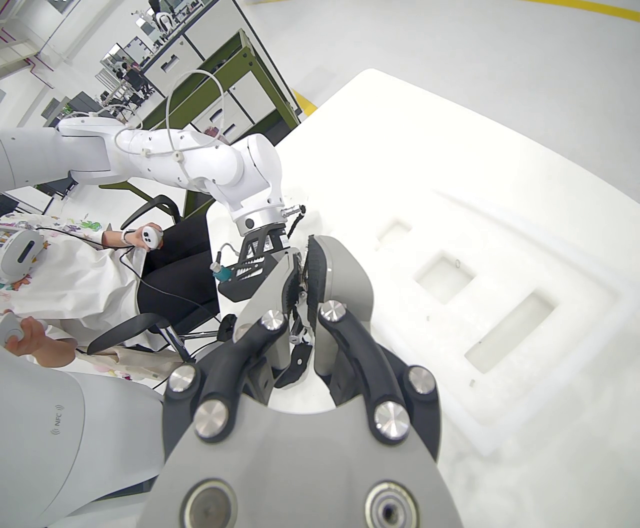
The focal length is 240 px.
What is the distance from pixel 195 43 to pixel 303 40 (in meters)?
1.885

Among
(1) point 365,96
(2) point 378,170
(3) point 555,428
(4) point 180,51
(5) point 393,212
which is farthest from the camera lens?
(4) point 180,51

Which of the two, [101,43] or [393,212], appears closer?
[393,212]

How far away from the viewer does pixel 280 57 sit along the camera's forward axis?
2.767 m

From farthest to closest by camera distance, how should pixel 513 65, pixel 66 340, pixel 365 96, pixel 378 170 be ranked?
pixel 513 65, pixel 66 340, pixel 365 96, pixel 378 170

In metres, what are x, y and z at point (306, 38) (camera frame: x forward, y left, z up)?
(2.595, 0.034, 2.469)

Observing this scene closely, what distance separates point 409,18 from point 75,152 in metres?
2.443

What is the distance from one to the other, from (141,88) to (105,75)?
2.866 ft

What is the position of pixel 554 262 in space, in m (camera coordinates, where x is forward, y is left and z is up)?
(0.237, -0.264, -0.008)

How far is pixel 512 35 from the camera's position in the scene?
3.765ft

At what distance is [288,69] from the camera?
2452 mm

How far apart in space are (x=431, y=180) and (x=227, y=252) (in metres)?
0.464

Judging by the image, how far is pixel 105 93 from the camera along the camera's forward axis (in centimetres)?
454.1

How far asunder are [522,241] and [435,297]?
0.122 metres

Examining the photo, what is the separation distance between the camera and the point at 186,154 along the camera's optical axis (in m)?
0.322

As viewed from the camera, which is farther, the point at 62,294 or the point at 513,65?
the point at 513,65

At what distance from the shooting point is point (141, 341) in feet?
2.464

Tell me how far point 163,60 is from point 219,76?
1.075 meters

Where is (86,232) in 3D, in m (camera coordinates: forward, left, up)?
(0.780, 0.759, 0.077)

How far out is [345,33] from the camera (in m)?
2.143

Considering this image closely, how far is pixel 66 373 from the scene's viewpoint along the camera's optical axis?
364 millimetres

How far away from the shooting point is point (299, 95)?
6.776 feet
